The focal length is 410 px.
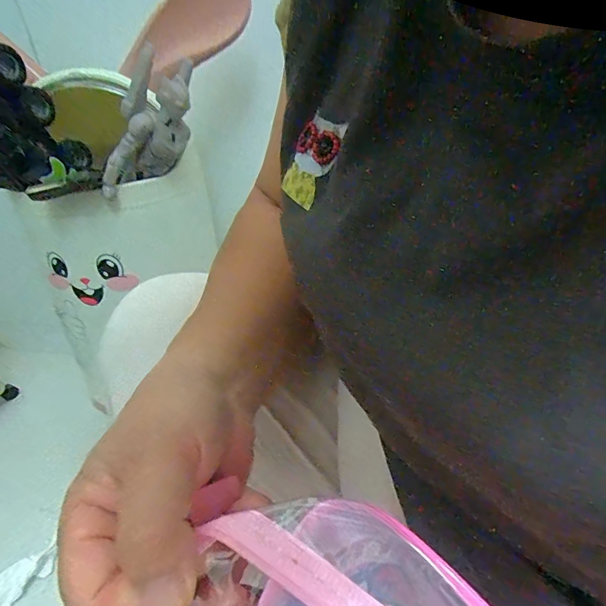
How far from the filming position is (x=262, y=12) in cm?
61.5

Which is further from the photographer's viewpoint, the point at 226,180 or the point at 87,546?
the point at 226,180

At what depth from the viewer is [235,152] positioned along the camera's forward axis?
0.628m

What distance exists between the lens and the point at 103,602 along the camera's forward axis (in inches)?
5.14

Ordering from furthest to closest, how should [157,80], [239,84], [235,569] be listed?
[239,84] → [157,80] → [235,569]

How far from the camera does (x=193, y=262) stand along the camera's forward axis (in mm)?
606

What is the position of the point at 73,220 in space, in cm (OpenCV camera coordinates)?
(-24.2, -8.7, 43.7)

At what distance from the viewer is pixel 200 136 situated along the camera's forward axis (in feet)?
1.849

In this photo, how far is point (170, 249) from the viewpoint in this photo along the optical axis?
561 millimetres

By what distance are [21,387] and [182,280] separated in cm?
75.7

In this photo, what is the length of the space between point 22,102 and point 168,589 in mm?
597

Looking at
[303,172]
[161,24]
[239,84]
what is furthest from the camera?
[239,84]

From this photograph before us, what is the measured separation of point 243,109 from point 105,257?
0.311m

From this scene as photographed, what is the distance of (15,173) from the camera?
1.614 ft

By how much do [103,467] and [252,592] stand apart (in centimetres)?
6.9

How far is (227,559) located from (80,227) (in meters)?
0.408

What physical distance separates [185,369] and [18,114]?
47.7 cm

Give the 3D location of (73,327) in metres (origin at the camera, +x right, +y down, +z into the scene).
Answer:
(-0.306, 0.033, 0.552)

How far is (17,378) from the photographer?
89.0cm

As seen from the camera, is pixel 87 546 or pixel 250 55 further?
pixel 250 55

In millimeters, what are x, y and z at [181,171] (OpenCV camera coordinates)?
(-159, -172, 541)

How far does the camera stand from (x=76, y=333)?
0.559 metres

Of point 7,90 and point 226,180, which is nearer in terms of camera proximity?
point 7,90
